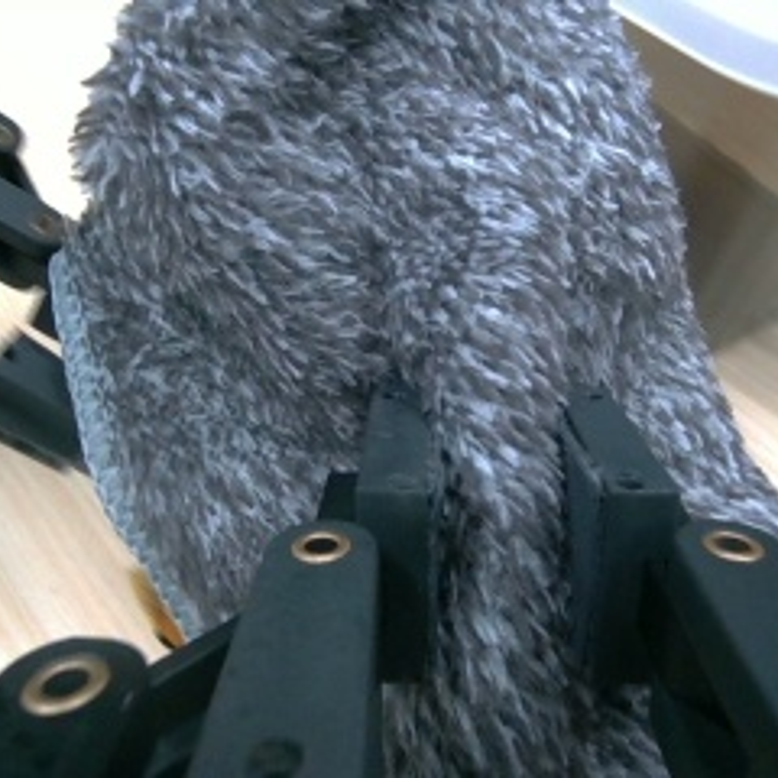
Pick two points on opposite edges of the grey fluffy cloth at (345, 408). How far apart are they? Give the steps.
True size ≈ 9.4 cm
Edge pixels: (105, 505), (682, 273)
Size in pixels = √((682 − 105)² + (505 − 273)²) = 622 px
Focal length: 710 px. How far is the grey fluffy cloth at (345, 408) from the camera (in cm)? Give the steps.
Depth = focal length × true size ÷ size in pixels = 710 × 9.4 ÷ 622 = 10.7 cm
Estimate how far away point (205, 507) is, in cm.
9.7
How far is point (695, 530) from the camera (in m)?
0.07
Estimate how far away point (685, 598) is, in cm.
6.6
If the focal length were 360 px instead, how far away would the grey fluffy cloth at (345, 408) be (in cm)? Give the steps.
Depth = focal length × true size ÷ size in pixels = 360 × 9.4 ÷ 622 = 5.4 cm
